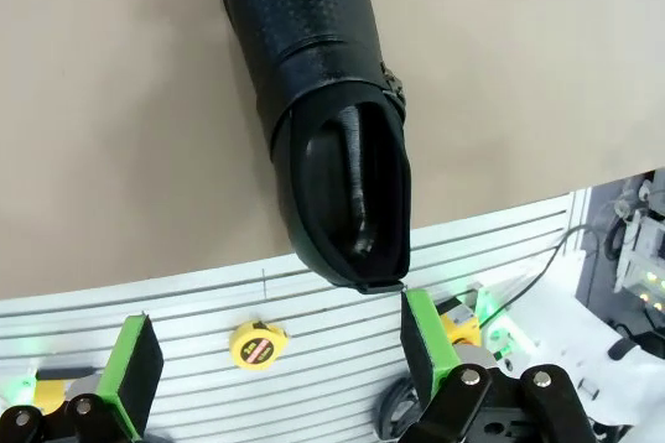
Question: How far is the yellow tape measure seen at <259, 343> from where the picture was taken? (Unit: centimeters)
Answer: The depth is 49.6 cm.

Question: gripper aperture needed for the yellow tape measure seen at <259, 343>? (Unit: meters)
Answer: Roughly 0.064 m.

